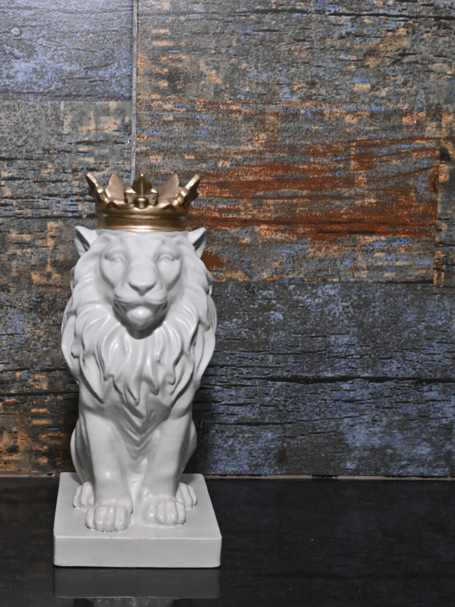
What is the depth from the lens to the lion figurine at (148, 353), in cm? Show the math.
Edge pixels: (116, 175), (116, 531)
Real size across the view ≈ 21.4 cm
Size in the image = 531 - 175 = 356 px
Focal length ≈ 1090 px
Distance from the camera = focal length · real size / size in the image = 1090 · 21.4 / 356 = 65.5 cm
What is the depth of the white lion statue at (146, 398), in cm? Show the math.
Edge pixels: (121, 230), (121, 531)
Real size across the view ≈ 18.1 cm
Size in the image = 531 - 230 = 301 px
Distance from the camera = focal length · real size / size in the image = 1090 · 18.1 / 301 = 65.5 cm
